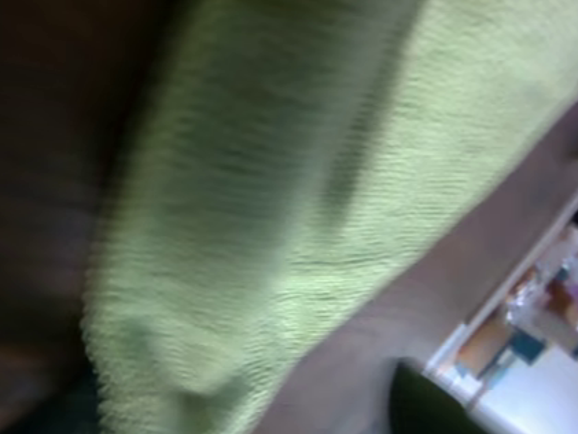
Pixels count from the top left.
deeper of the point at [532, 213] and the cloth located at [352, 179] - the point at [532, 213]
Euclidean the point at [99, 315]–the point at [335, 367] - 22.2 cm
the point at [99, 315] camera distance - 8.0 cm
Euclidean the cloth located at [352, 179]–the point at [96, 63] - 7.2 cm
the point at [96, 63] depth - 5.5 cm
lens-to-point at [335, 367] distance - 27.9 cm
